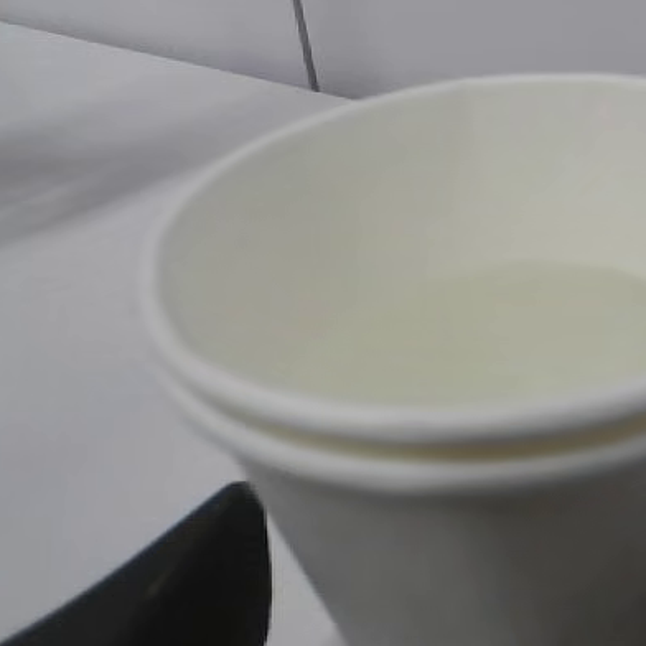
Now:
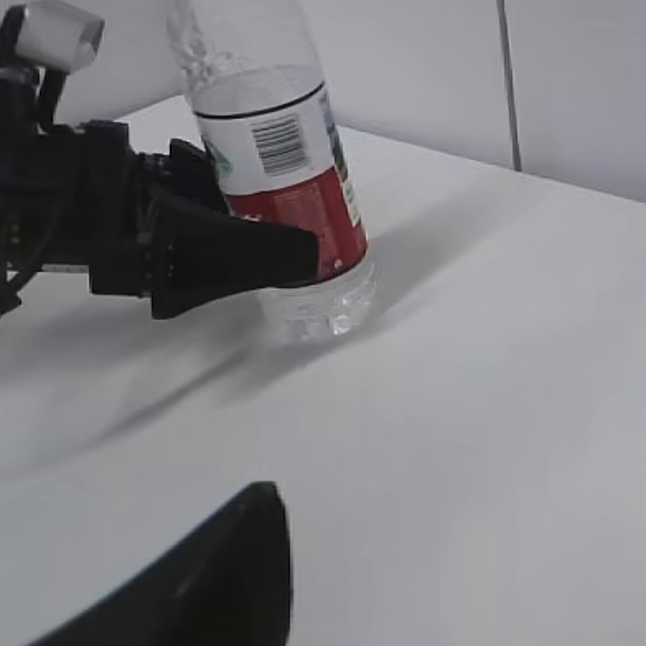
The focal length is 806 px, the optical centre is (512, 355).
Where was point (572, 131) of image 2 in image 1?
[385, 29]
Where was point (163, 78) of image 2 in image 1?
out of view
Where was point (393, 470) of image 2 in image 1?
out of view
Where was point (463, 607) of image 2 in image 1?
out of view
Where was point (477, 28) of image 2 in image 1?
out of view
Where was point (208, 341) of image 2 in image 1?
out of view
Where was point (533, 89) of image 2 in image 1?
out of view
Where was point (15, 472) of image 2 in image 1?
out of view
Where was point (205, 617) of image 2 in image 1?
on the gripper
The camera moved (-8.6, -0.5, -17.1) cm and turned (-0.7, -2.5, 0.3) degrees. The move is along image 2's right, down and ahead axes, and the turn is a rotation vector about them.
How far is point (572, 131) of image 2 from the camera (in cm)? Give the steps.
Match in image 1: (385, 29)
Lens distortion: small
With the camera's turn undone = (385, 29) rotated by (0.7, 2.5, -0.3) degrees = (419, 20)
Disparity in x = 419 - 572 = -153 px
Pixels from centre = 419 - 512 = -93 px
Depth = (focal length * move right - pixels from centre * move ahead) / disparity = (806 * (-8.6) - (-93) * (-17.1)) / (-153) = (-6931.6 - 1590.3) / (-153) = -8521.9 / (-153) = 55.7 cm
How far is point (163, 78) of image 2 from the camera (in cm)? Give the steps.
Match in image 1: out of view, so can't triangulate
Estimated depth ≈ 79.5 cm
